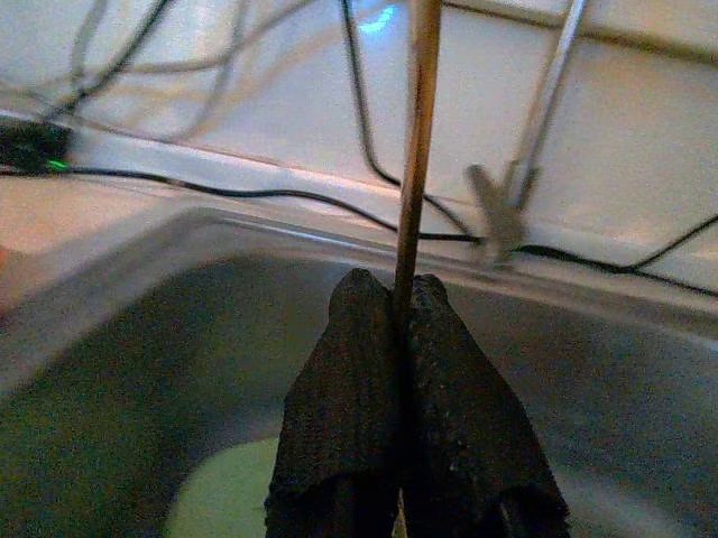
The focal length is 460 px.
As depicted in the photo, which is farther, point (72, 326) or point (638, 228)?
point (638, 228)

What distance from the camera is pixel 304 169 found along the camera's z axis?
0.430 m

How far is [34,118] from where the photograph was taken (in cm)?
40.0

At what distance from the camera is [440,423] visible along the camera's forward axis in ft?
0.201

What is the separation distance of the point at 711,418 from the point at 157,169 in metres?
0.506

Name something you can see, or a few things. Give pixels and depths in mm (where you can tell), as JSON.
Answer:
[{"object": "thin wooden stick", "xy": [417, 146]}, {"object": "metal tap stem", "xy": [537, 122], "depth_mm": 350}]

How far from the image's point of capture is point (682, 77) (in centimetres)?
38.0

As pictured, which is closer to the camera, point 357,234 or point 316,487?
point 316,487

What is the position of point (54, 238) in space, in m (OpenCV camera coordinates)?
(-0.193, -0.016, 0.282)

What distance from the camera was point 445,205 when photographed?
42.1cm

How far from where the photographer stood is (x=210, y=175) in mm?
420

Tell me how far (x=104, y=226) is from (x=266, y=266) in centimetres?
11.5

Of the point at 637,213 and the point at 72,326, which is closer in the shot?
the point at 72,326

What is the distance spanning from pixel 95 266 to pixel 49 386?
0.308 feet

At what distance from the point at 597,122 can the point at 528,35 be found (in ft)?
0.325

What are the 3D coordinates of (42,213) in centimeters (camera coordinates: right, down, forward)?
(-22.3, -3.5, 31.3)

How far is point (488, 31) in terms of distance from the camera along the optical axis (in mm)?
376

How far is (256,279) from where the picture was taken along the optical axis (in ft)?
1.077
